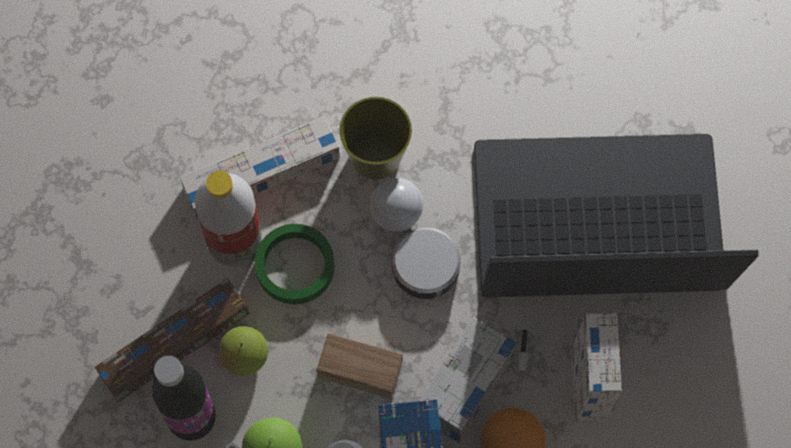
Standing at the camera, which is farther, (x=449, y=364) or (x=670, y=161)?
(x=670, y=161)

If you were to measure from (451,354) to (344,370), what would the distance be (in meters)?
0.133

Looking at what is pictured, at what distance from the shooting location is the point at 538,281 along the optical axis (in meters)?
2.066

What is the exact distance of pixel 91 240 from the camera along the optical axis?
217.8 cm

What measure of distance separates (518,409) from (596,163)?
0.349 meters

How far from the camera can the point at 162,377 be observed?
188.3 cm

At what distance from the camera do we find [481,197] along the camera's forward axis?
2.185 metres

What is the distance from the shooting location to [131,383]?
6.822 feet

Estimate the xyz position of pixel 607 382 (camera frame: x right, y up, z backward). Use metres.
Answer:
(0.239, -0.178, -1.950)

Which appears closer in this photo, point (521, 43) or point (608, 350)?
point (608, 350)

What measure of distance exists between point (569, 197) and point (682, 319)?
0.208 meters

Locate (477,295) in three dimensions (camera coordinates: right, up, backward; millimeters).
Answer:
(102, -89, -2155)

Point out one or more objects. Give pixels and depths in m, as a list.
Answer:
- ball [396,204]: 2.125 m
- plug [522,353]: 2.119 m

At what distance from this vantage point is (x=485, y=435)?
6.700 feet

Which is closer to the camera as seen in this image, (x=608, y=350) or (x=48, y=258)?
(x=608, y=350)

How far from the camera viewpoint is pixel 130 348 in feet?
6.866

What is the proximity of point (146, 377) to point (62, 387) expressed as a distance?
10.8cm

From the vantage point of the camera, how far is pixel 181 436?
207.6 centimetres
